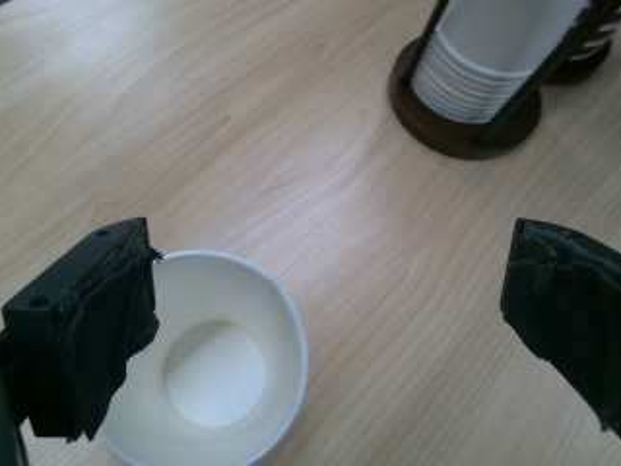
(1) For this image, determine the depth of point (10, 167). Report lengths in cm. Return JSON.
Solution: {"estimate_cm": 24.9}
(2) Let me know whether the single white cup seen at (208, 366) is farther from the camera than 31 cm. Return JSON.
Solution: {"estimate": false}
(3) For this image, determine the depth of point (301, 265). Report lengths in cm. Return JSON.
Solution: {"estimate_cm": 24.9}
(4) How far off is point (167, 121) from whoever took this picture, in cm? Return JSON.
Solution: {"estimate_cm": 27.6}
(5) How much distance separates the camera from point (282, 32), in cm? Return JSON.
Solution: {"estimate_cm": 31.9}
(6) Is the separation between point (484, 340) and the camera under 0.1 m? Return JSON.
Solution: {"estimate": false}
